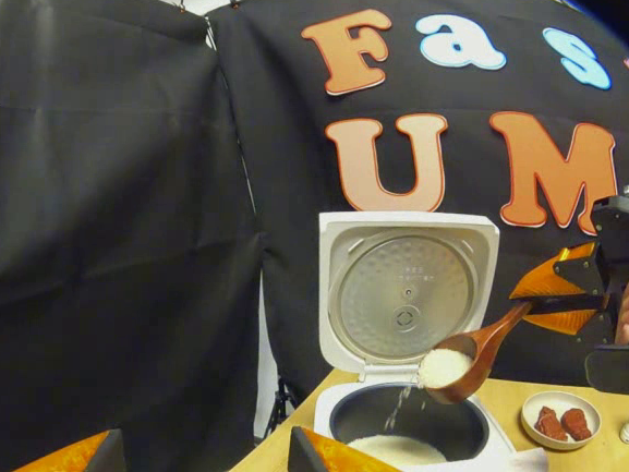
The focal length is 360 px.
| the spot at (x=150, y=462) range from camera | 0.639 metres. |
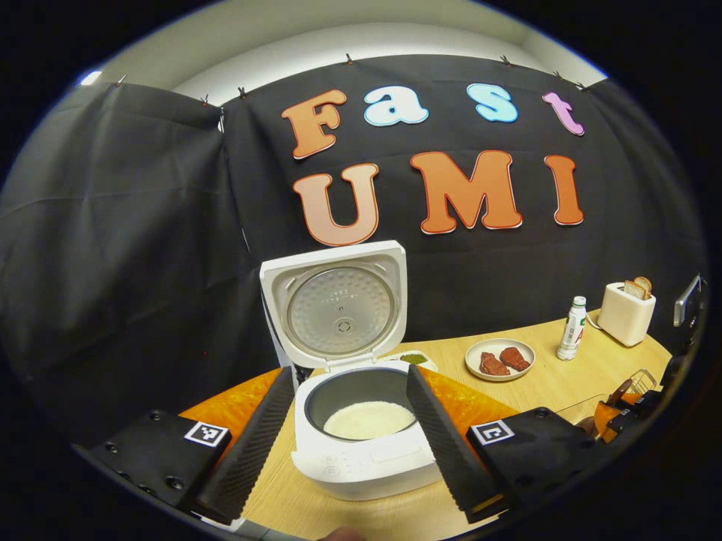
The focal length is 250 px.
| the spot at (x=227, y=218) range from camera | 0.834 metres. |
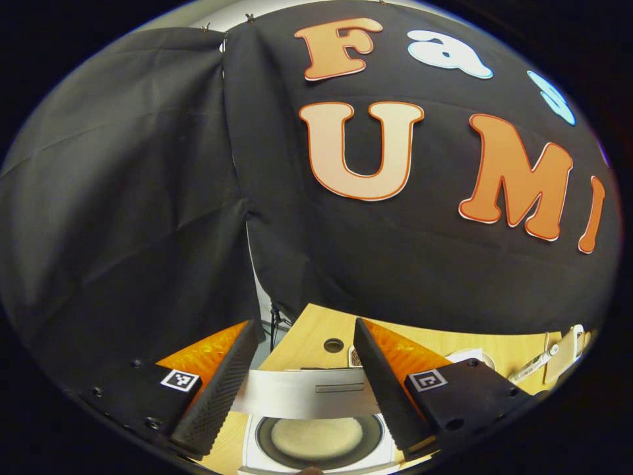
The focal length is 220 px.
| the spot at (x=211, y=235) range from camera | 0.636 metres. |
